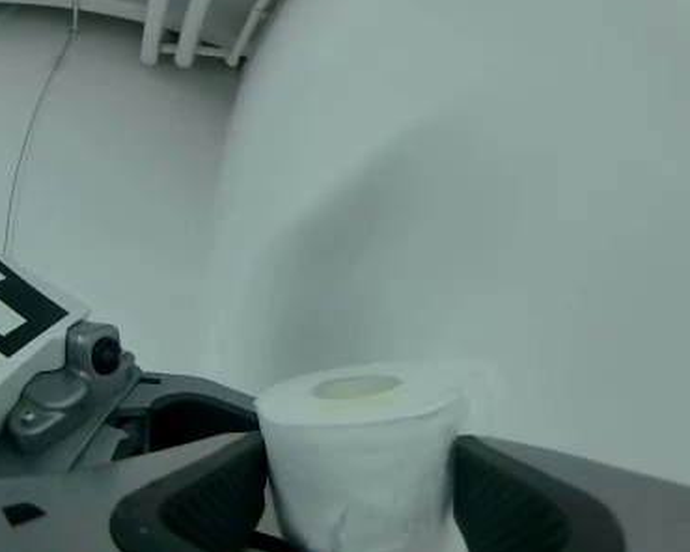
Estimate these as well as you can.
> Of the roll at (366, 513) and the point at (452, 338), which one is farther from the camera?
point at (452, 338)
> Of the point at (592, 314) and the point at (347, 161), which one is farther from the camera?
point at (347, 161)
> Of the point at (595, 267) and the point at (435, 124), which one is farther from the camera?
point at (435, 124)
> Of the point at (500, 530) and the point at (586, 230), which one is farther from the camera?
point at (586, 230)
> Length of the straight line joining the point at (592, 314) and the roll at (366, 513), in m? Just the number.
0.110
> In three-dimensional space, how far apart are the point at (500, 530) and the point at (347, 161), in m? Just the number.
0.279
